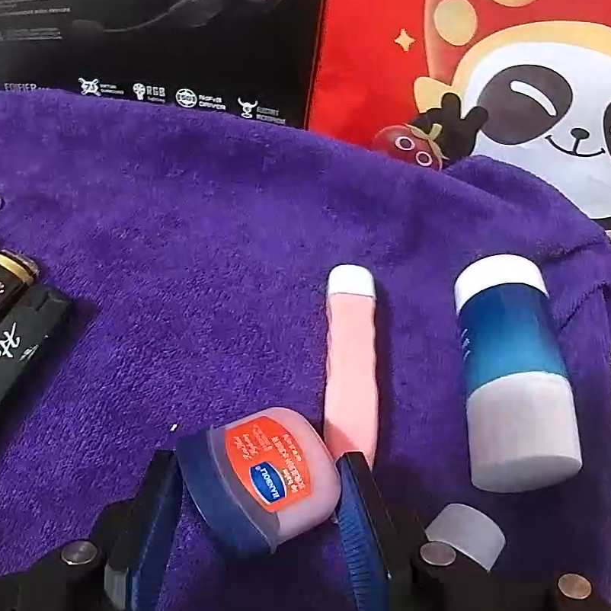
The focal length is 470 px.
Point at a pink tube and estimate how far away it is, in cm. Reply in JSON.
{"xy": [352, 360], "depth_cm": 14.5}
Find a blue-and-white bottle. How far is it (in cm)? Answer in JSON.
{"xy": [515, 368], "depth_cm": 12.2}
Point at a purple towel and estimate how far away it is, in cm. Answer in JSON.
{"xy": [172, 253], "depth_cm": 17.9}
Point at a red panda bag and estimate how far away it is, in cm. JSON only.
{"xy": [577, 17], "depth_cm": 11.1}
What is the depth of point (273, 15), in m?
0.172
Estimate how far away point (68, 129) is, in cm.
19.3
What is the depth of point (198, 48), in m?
0.196
